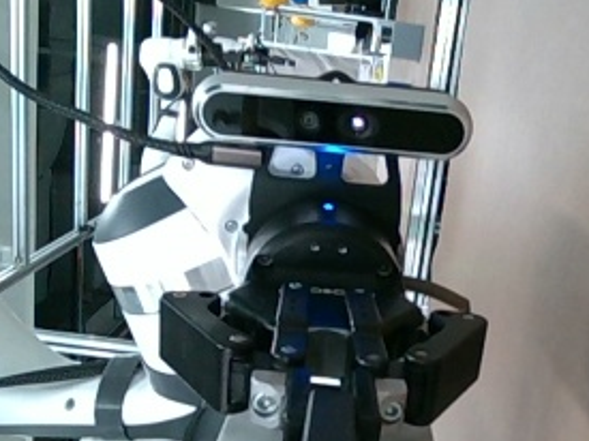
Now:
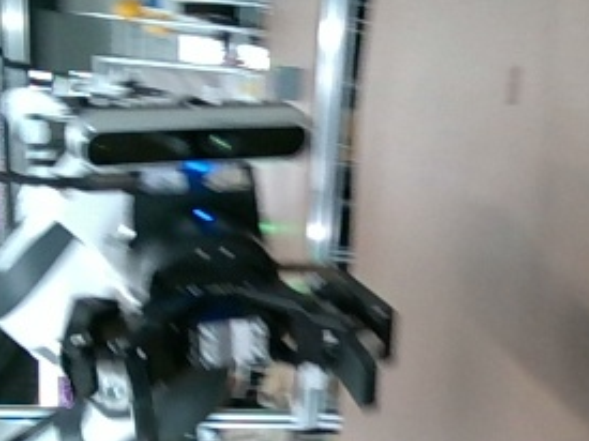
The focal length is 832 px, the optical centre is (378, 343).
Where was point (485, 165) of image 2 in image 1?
[574, 14]
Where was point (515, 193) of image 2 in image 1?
out of view
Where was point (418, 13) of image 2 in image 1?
out of view
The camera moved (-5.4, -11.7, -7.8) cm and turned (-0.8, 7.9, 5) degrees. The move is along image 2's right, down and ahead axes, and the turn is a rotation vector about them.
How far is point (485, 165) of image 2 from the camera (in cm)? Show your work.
Match in image 1: (574, 14)
Lens distortion: small
Without the rotation = (574, 14) rotated by (0.8, -7.9, -5) degrees = (428, -3)
Disparity in y = -3 - 165 = -168 px
Pixels from centre = -3 - 343 = -346 px
Depth = (focal length × move down - pixels from centre × move ahead) / disparity = (832 × (-11.7) - (-346) × (-7.8)) / (-168) = (-9734.4 - 2698.8) / (-168) = -12433.2 / (-168) = 74.0 cm
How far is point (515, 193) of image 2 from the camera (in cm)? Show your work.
Match in image 1: out of view, so can't triangulate
Estimated depth ≈ 65.4 cm
